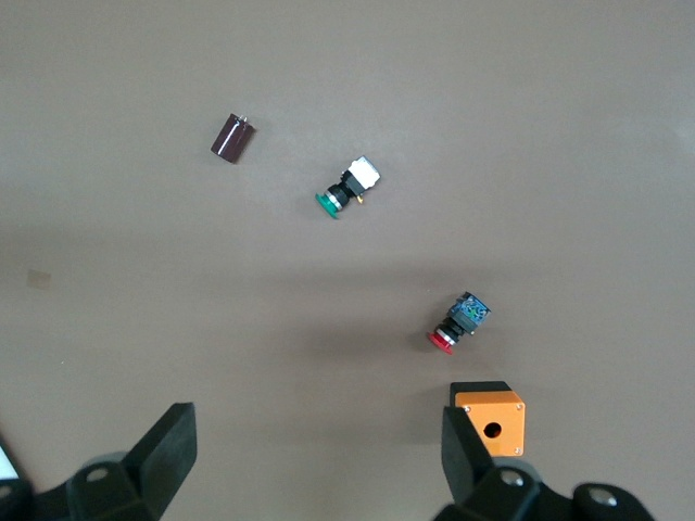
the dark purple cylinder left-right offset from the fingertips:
5 in to the left
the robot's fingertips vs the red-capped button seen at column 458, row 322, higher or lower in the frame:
lower
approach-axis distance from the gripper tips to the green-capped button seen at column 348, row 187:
14 in
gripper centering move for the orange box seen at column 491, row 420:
7 in to the right / 7 in down
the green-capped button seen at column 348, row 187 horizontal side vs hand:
right
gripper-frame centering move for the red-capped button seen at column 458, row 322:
6 in to the right / 2 in down
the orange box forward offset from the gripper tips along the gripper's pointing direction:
13 in
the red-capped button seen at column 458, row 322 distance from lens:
21 in
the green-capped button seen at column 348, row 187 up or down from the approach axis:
up
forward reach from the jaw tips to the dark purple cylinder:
14 in
